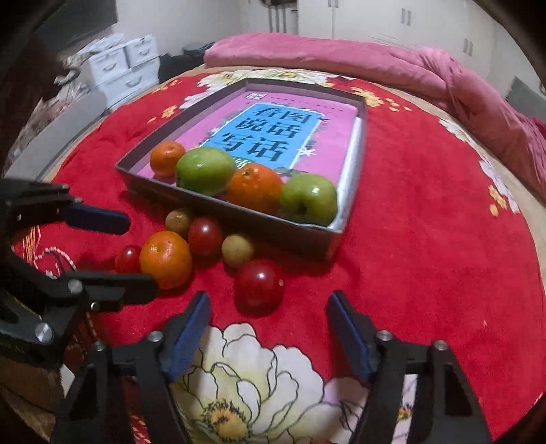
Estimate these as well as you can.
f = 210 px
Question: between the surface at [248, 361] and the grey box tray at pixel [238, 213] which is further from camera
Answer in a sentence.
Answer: The grey box tray at pixel [238, 213] is further.

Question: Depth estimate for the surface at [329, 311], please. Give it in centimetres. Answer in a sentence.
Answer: It's roughly 11.0 centimeters from the lens.

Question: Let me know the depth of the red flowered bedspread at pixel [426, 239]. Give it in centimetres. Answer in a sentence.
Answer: That's 14.5 centimeters.

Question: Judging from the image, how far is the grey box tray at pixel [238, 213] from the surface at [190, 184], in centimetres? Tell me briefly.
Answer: Best guess: 4.9 centimeters.

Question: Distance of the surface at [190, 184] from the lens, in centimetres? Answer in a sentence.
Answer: It's roughly 14.6 centimeters from the lens.

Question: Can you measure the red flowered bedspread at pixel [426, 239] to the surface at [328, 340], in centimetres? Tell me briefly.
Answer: Close to 12.3 centimeters.

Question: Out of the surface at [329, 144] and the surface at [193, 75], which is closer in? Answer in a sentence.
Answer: It's the surface at [329, 144].

